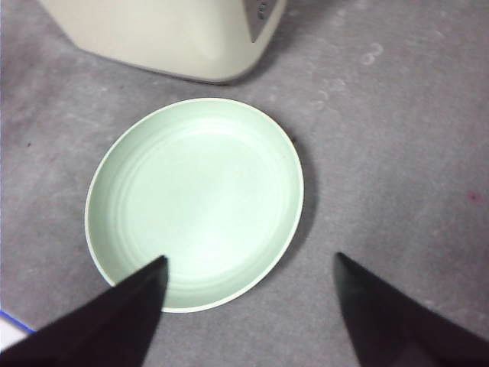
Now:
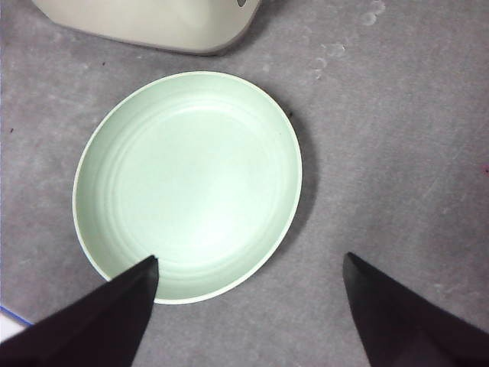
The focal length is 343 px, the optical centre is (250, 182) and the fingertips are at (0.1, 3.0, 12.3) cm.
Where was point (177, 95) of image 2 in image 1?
[189, 118]
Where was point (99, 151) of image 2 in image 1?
[113, 166]
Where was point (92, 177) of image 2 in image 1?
[105, 191]
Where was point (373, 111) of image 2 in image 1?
[369, 140]
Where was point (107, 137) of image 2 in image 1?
[121, 154]
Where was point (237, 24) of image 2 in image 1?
[248, 57]
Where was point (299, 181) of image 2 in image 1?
[301, 201]
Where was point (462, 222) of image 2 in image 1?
[451, 244]
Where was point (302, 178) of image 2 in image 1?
[303, 198]
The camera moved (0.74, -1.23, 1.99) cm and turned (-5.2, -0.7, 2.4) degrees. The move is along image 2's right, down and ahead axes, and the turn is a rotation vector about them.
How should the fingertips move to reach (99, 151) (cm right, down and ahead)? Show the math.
In image 1: (113, 166)
Lens distortion: small, but there's too little parallax to triangulate reliably
Depth by eye ~ 31.6 cm
Right of the camera = (x - centre x) * depth / focal length = (99 - 250) * 31.6 / 343 = -13.9 cm
Down from the camera = (y - centre y) * depth / focal length = (151 - 182) * 31.6 / 343 = -2.9 cm
From the fingertips = (right, down, depth) - fingertips = (-13.9, -2.9, 31.6) - (0.1, 3.0, 12.3) = (-14.0, -5.9, 19.3) cm
Would the fingertips close on that exact spot? no
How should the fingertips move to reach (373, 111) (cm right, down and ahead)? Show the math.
In image 1: (369, 140)
Lens distortion: small
Corrected for the turn = (369, 140) rotated by (5.2, 0.7, -2.4) degrees = (373, 103)
Disparity in y = 103 - 111 = -8 px, too small to triangulate
Depth by eye ~ 29.7 cm
Right of the camera ~ 10.5 cm
Down from the camera ~ -6.1 cm
From the fingertips = (right, down, depth) - fingertips = (10.5, -6.1, 29.7) - (0.1, 3.0, 12.3) = (10.4, -9.1, 17.4) cm
Would the fingertips close on that exact spot? no
